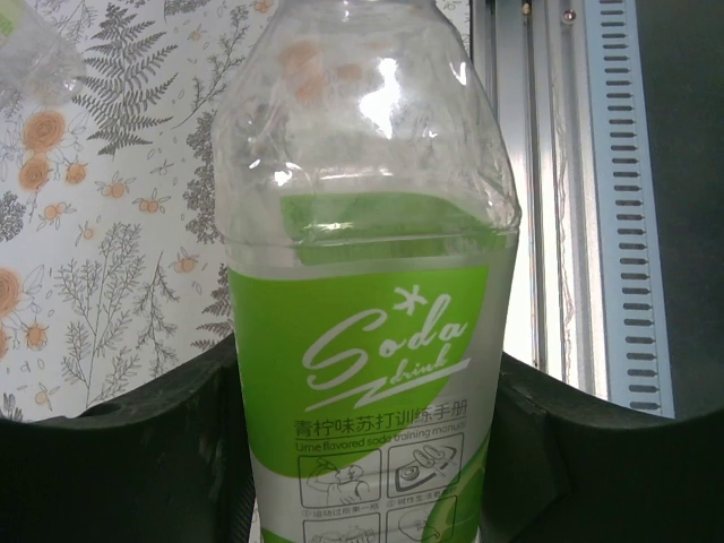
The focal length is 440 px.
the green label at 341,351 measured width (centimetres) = 3.9
